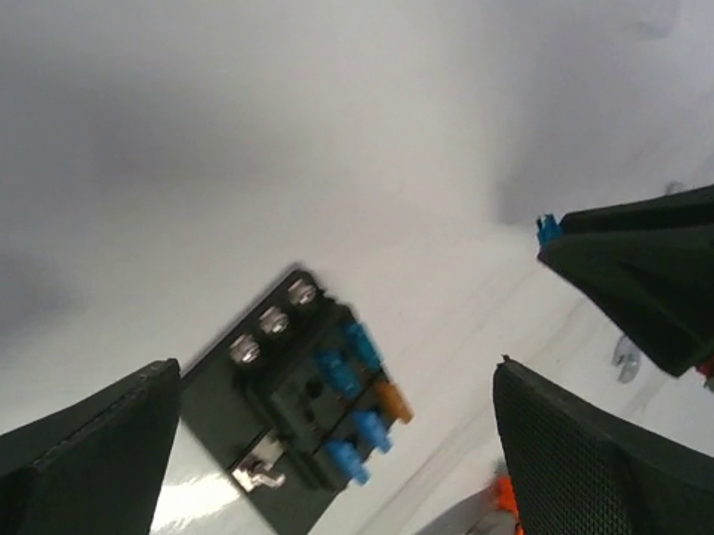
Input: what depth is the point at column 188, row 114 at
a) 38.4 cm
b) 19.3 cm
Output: b) 19.3 cm
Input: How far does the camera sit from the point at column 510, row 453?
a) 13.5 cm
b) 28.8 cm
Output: a) 13.5 cm
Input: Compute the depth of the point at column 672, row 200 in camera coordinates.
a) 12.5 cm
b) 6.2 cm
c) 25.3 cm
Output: c) 25.3 cm
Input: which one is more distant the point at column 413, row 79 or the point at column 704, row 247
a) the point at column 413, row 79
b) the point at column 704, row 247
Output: a) the point at column 413, row 79
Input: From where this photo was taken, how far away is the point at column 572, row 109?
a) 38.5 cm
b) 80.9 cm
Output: a) 38.5 cm
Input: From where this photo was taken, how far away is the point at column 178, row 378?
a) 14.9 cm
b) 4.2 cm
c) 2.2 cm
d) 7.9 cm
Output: a) 14.9 cm
